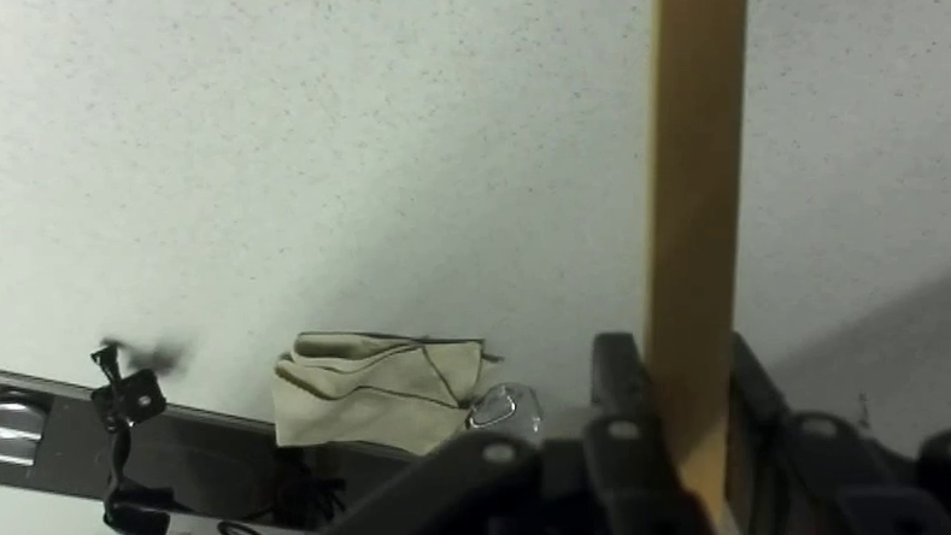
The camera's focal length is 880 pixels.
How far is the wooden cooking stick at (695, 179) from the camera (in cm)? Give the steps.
Physical size ~ 1.4 cm
Endpoints: (649, 178), (739, 181)
Size in the image = sqrt((739 - 649)**2 + (181 - 178)**2) = 90 px
Depth = focal length * physical size / size in the image = 880 * 1.4 / 90 = 13.7 cm
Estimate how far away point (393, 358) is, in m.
0.628
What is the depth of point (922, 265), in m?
0.529
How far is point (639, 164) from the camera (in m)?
0.450
